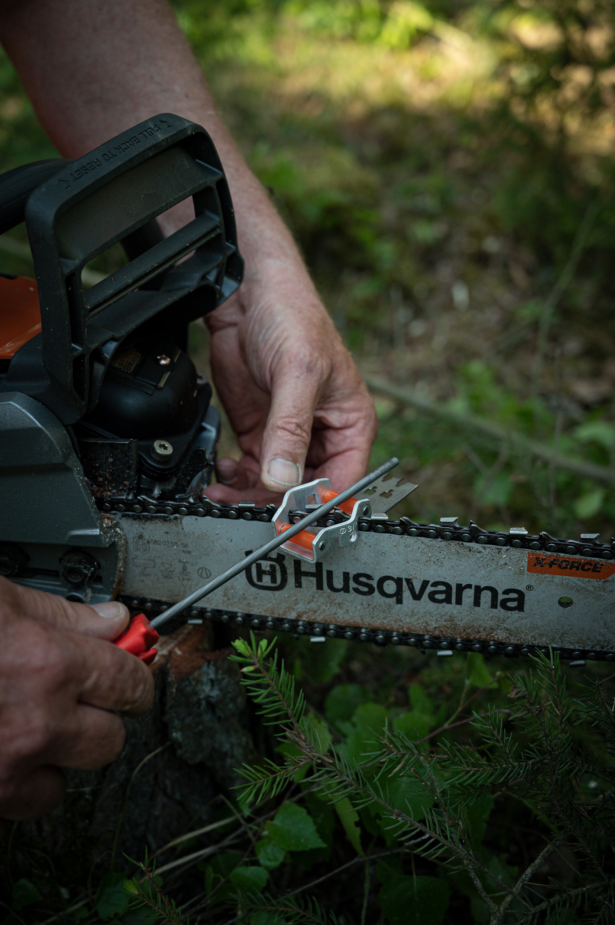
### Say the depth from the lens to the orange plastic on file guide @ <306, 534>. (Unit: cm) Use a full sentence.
Seen from the camera, the orange plastic on file guide @ <306, 534> lies at a depth of 43.0cm.

